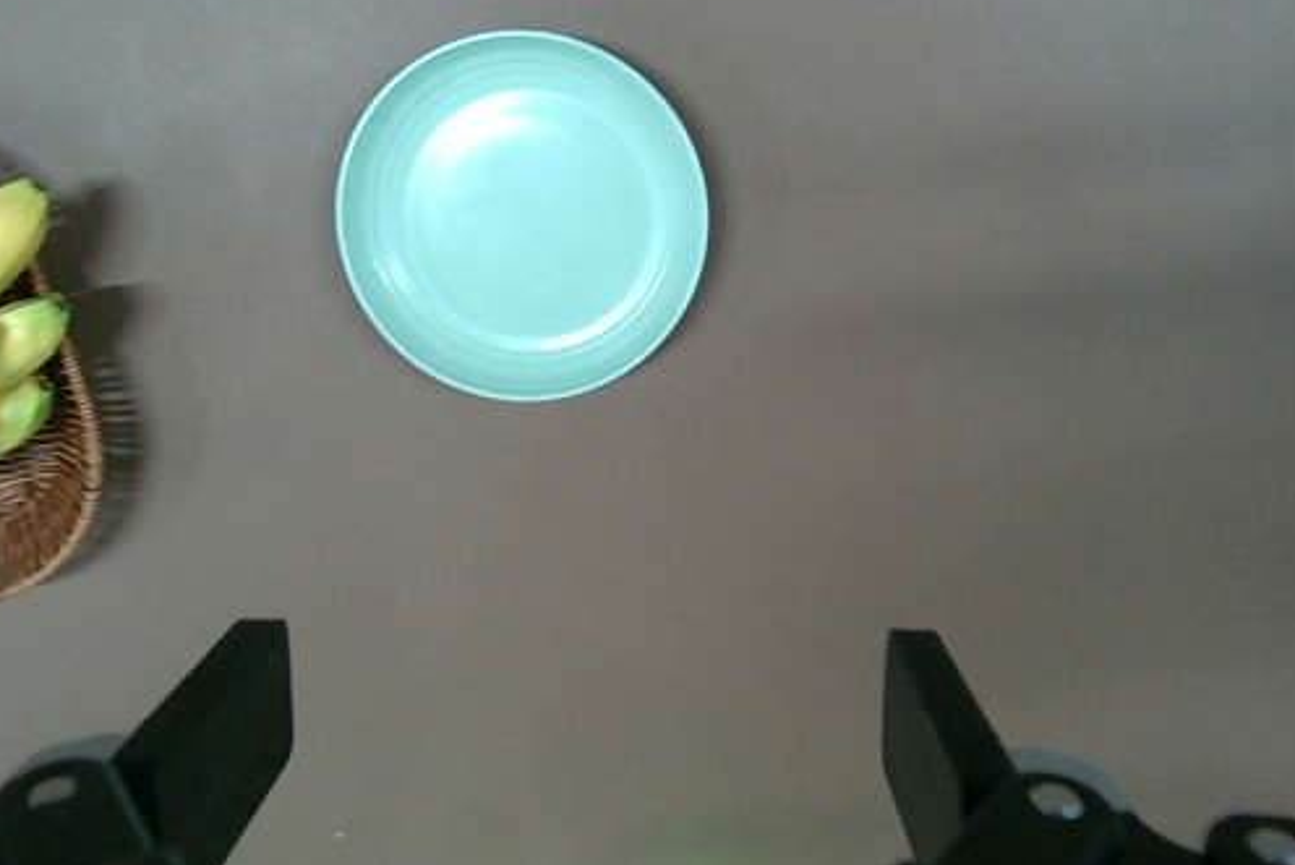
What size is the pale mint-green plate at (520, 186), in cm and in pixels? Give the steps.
Real size ≈ 19.9 cm
Edges: (338, 216), (708, 216)
Apparent size = 708 - 338 = 370 px
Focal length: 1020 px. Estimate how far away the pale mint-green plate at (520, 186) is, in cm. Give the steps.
Depth = focal length · real size / apparent size = 1020 · 19.9 / 370 = 54.9 cm
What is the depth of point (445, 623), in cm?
61.8
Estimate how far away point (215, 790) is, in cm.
12.5
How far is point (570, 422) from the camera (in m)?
0.59
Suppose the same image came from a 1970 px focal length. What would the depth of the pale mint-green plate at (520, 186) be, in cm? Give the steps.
Depth = focal length · real size / apparent size = 1970 · 19.9 / 370 = 106.0 cm
